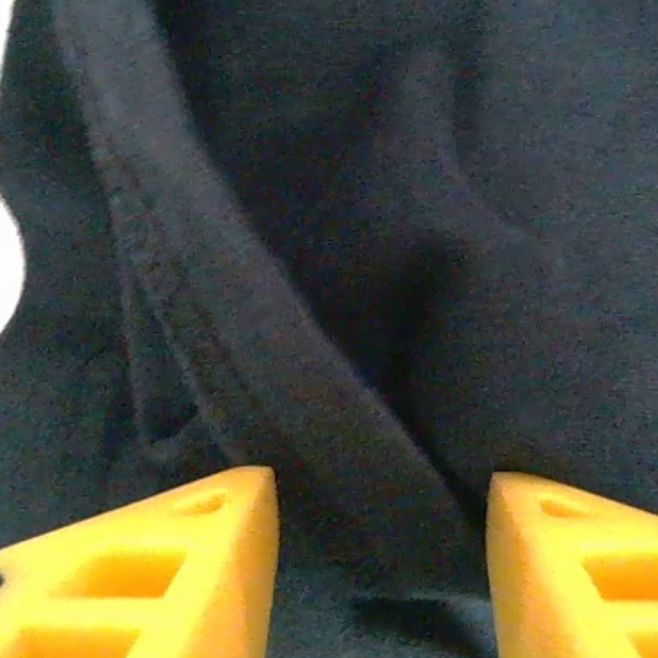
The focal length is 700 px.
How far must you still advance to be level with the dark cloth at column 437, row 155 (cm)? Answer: 3.8 cm more.
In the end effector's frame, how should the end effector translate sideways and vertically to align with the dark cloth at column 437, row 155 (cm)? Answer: Move the gripper 0.9 cm right and 3.7 cm up.
